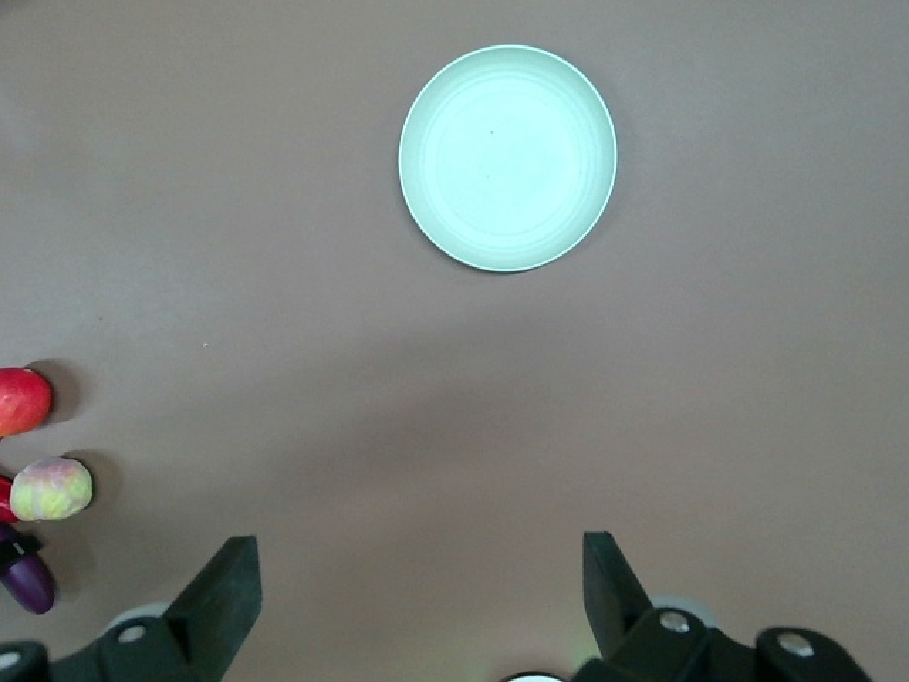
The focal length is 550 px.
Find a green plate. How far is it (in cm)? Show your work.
Location: (507, 157)
Edges: (507, 46), (507, 272)
Apparent span = 272 − 46 = 226 px
Physical span ≈ 22.6 cm
Distance from the camera = focal length × physical span ÷ apparent span = 550 × 22.6 ÷ 226 = 55.0 cm
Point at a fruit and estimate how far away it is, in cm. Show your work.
Location: (20, 401)
Edges: (26, 368), (26, 431)
Apparent span = 431 − 368 = 63 px
Physical span ≈ 7.1 cm
Distance from the camera = focal length × physical span ÷ apparent span = 550 × 7.1 ÷ 63 = 62.0 cm
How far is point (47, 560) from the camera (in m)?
0.699
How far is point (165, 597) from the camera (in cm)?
70.1
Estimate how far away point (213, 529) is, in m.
0.680
